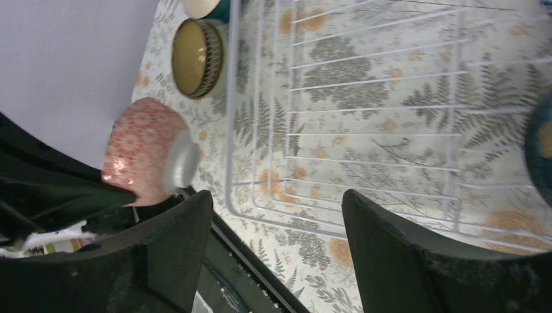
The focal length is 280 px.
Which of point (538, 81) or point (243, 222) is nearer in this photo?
point (538, 81)

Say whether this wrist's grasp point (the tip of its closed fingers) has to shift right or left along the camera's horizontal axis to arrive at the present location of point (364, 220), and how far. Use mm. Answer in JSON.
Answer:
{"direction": "right", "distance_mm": 34}

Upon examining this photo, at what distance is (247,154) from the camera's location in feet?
1.501

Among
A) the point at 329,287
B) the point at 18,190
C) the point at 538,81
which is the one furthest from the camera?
the point at 329,287

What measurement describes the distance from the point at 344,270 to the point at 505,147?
0.223 meters

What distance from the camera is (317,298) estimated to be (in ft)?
1.250

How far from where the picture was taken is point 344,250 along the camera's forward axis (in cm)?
35.9

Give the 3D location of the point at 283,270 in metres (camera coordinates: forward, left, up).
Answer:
(0.416, -0.007, -0.164)

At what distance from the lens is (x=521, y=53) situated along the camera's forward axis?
0.256m

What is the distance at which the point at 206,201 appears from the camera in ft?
0.436

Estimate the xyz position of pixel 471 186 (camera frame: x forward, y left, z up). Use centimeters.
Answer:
(27.9, -19.3, -2.6)

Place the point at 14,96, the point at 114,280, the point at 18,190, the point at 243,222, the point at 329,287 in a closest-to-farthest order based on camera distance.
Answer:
the point at 114,280, the point at 18,190, the point at 329,287, the point at 243,222, the point at 14,96

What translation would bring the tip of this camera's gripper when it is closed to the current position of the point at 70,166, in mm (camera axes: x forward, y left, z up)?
(86, 175, 12)

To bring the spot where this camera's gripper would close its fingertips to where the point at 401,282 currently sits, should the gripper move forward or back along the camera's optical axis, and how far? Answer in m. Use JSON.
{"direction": "back", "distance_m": 0.073}

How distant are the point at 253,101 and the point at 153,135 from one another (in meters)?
0.223

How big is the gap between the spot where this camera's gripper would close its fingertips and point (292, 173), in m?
0.258

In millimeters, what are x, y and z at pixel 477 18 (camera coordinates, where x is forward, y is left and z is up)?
(276, -197, 140)

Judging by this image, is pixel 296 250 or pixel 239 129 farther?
pixel 239 129

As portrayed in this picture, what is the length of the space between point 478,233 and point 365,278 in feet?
0.770

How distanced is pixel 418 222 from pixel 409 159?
2.73 inches

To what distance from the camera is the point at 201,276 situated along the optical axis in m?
0.521

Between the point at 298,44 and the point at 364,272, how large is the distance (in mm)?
356

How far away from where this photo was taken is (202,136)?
1.728 ft

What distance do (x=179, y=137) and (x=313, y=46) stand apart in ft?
0.743

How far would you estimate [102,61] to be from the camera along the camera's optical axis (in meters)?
0.645

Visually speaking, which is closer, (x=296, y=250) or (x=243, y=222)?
(x=296, y=250)

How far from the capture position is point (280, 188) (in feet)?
1.371
